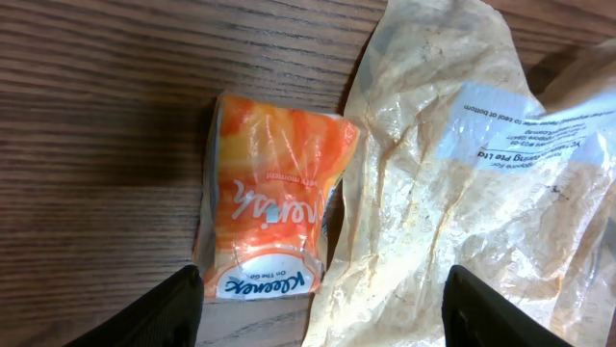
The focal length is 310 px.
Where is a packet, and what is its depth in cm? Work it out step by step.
Position in the image: (281, 149)
Opposite edges: (251, 298), (288, 109)
Size in pixels = sqrt((288 - 251)^2 + (298 - 109)^2) = 193 px
Real size: about 7.0 cm
Distance = focal length * real size / size in pixels = 310 * 7.0 / 193 = 11.2 cm
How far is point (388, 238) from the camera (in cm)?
14.6
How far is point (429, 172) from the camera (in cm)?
13.0
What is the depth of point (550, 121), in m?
0.113
